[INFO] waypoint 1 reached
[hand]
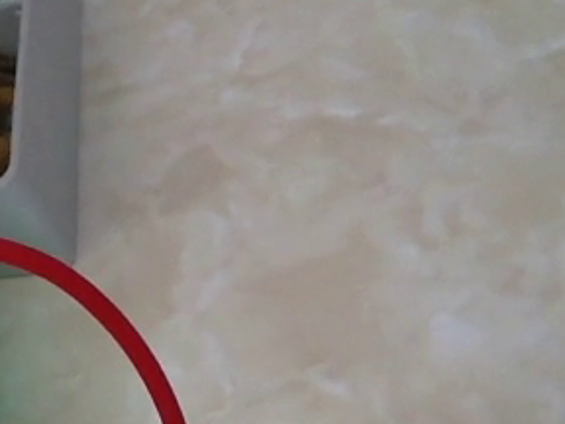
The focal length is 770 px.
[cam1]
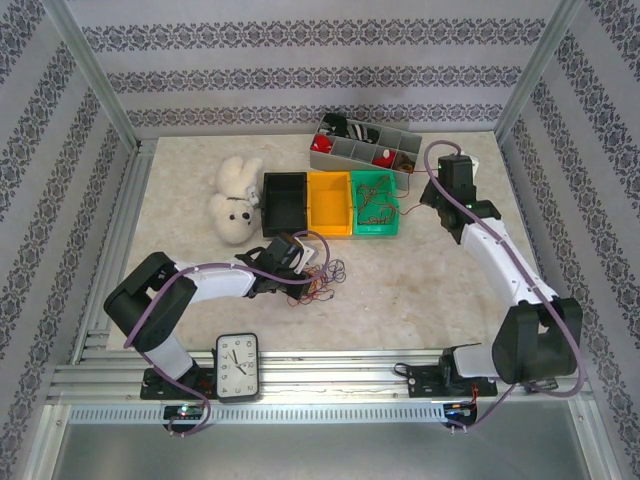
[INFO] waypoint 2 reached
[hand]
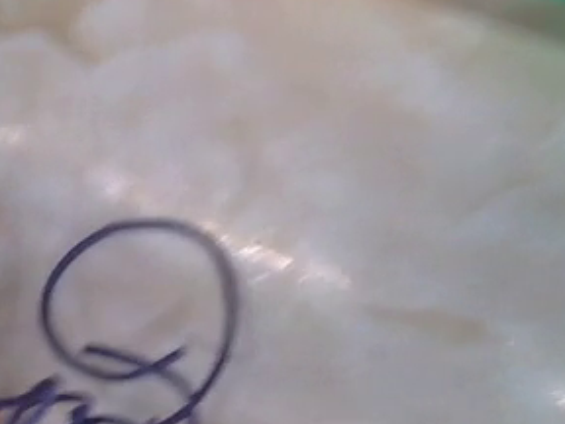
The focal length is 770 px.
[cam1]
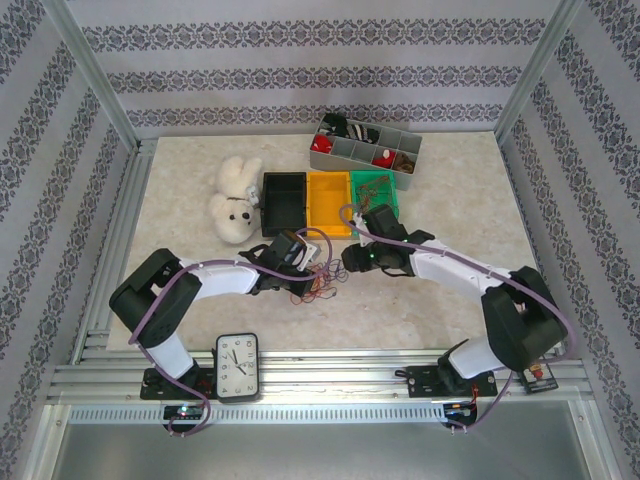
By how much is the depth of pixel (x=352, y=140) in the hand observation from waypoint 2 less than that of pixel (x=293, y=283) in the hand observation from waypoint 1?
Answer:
15.2 cm.
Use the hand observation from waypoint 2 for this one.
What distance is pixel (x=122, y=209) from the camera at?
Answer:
16.4 cm.
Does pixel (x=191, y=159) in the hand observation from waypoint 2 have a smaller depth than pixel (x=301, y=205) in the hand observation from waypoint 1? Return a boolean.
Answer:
True
